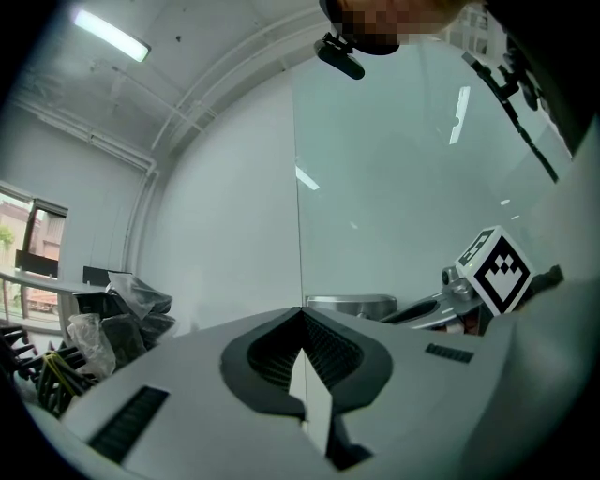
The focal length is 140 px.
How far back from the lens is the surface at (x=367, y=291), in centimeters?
37.6

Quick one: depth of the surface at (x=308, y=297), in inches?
18.8

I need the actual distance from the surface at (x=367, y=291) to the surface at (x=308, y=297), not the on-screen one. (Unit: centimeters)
20.3

